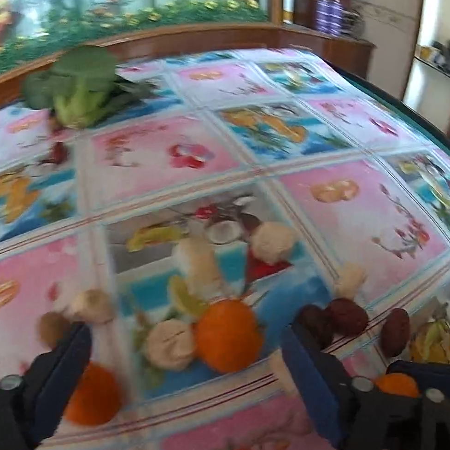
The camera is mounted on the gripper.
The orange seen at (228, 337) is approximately 1.2 inches in width.
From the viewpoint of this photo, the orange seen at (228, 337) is 4.7 inches away.
